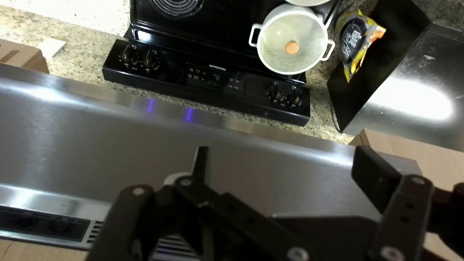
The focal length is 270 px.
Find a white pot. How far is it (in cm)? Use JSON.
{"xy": [282, 54], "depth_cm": 94.1}
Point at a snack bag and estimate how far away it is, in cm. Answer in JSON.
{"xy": [353, 40], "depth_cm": 86.4}
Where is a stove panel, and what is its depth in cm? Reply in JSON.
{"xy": [217, 87], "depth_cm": 93.7}
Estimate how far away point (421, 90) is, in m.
0.836
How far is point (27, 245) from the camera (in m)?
0.324
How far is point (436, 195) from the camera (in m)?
0.115
